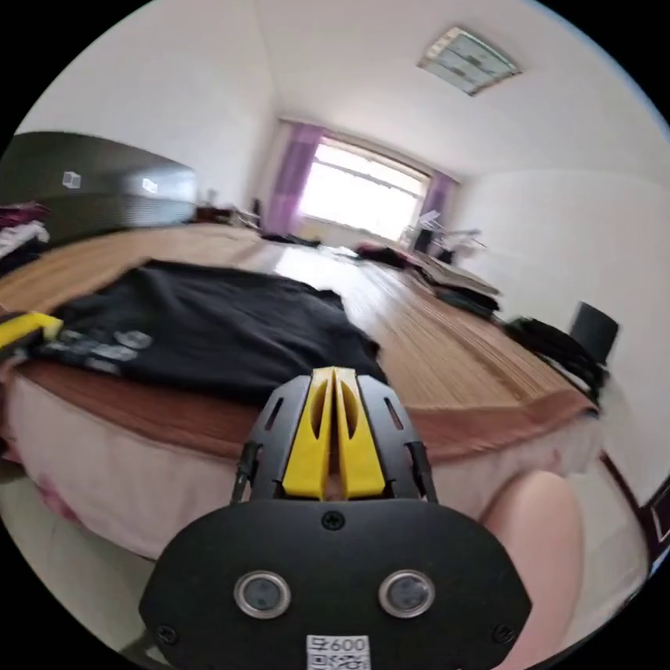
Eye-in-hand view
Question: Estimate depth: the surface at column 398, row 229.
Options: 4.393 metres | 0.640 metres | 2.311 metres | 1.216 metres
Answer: 4.393 metres

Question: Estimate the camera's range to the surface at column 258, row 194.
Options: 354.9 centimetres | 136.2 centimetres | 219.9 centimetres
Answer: 354.9 centimetres

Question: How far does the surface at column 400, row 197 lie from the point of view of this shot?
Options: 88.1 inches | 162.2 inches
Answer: 162.2 inches

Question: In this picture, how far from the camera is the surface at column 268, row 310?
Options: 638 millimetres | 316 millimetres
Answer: 316 millimetres

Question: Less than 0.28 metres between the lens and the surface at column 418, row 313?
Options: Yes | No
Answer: No

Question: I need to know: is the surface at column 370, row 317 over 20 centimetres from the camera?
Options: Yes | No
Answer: Yes

